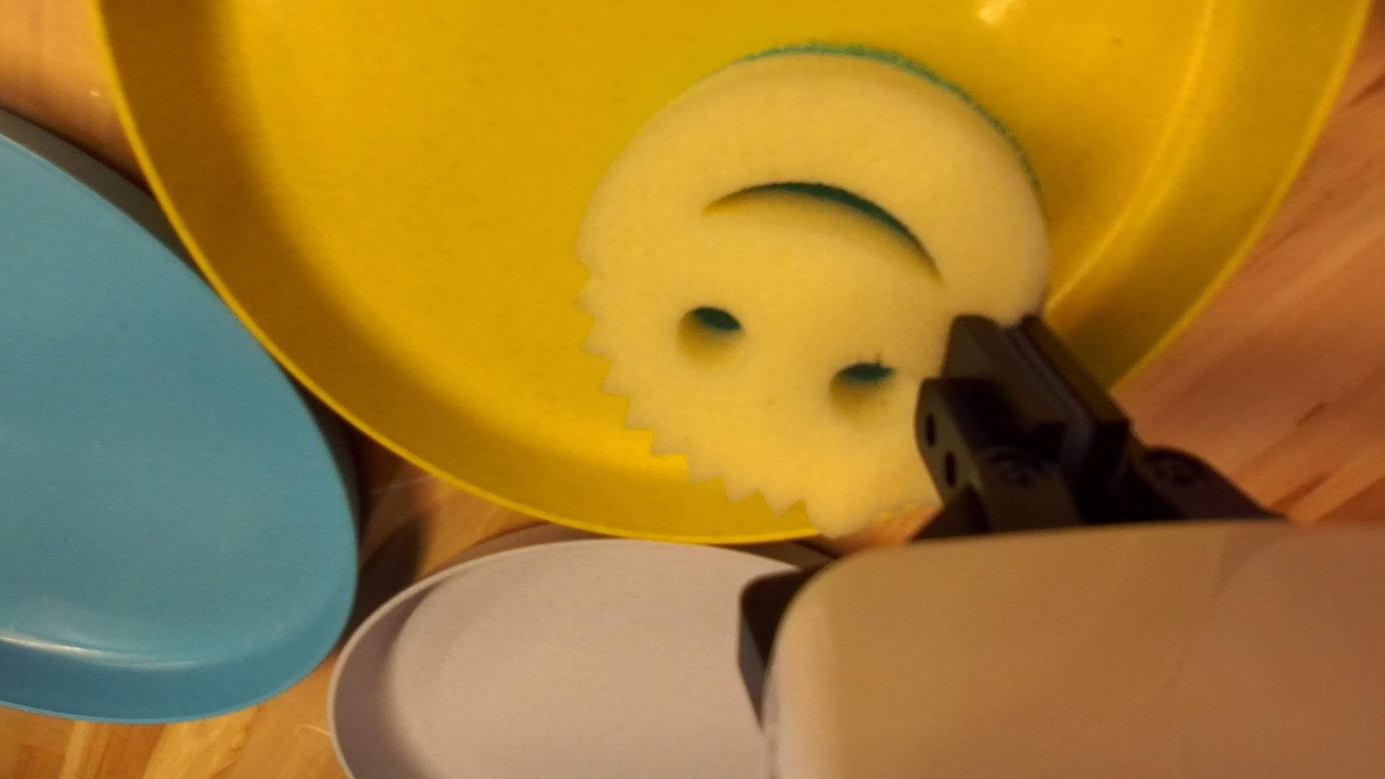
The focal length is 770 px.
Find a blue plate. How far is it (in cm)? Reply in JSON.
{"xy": [180, 529], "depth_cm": 27.0}
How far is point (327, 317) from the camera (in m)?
0.206
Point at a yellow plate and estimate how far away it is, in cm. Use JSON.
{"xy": [382, 139], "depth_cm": 18.8}
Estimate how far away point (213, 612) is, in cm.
29.4
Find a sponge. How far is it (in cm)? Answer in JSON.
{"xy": [815, 220], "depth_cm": 15.0}
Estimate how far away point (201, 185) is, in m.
0.178
